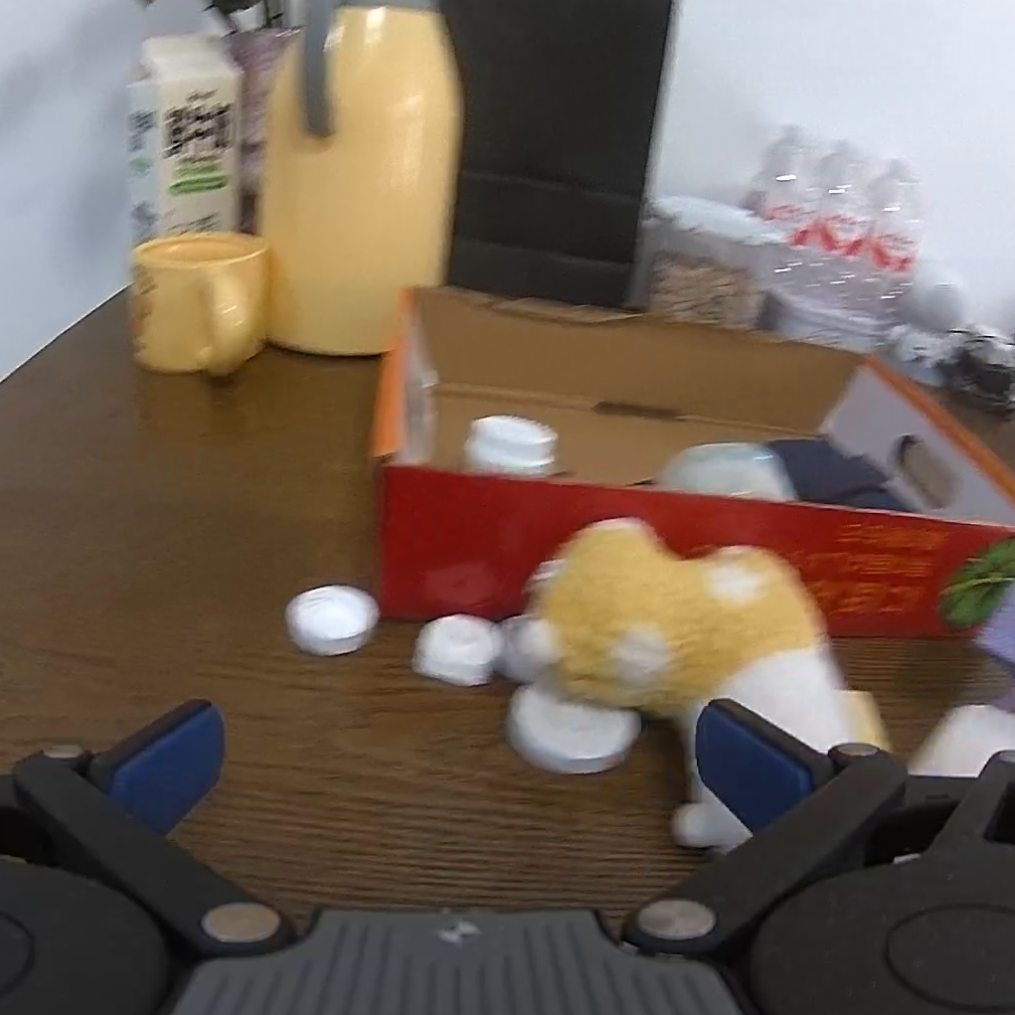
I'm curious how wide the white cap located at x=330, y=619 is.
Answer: 1.3 inches
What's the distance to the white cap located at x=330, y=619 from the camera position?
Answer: 10.6 inches
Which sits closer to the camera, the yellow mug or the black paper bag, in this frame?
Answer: The yellow mug
